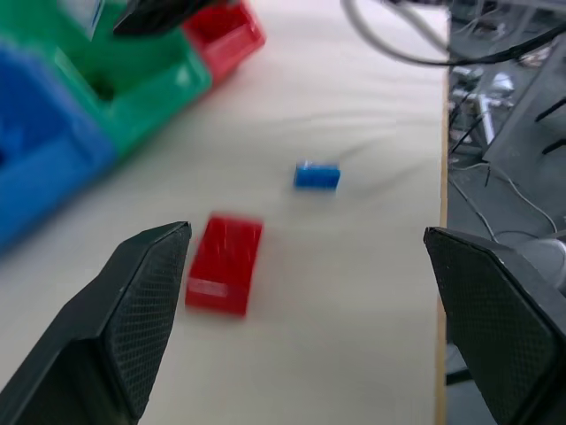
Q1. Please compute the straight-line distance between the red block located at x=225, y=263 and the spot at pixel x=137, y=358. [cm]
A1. About 11.5 centimetres

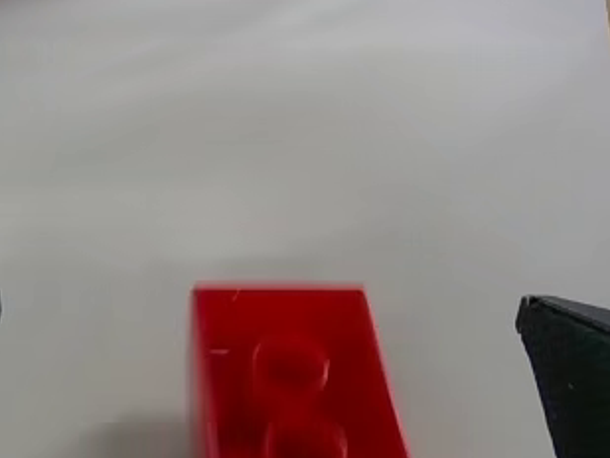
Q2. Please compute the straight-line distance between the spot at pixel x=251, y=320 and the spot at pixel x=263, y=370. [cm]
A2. About 1.2 centimetres

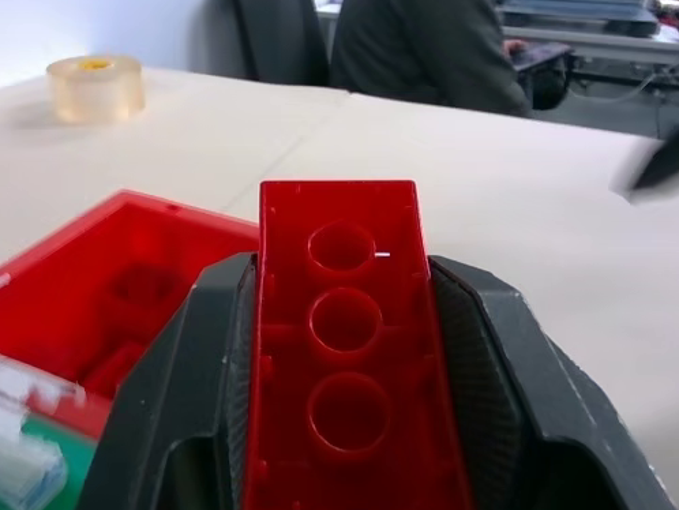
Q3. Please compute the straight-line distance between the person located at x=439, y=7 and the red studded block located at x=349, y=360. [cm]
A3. About 88.5 centimetres

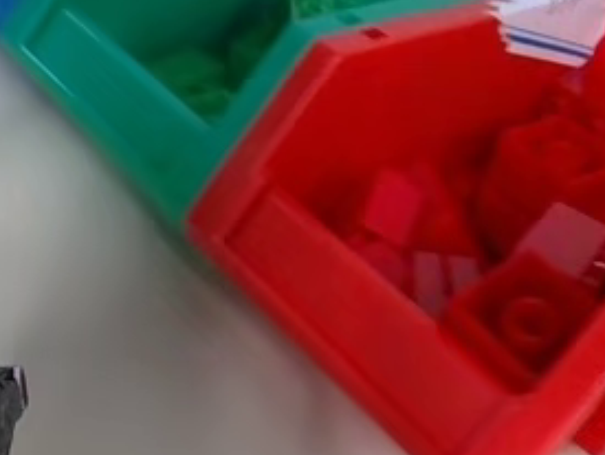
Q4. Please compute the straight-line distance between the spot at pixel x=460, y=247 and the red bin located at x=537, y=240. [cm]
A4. About 2.5 centimetres

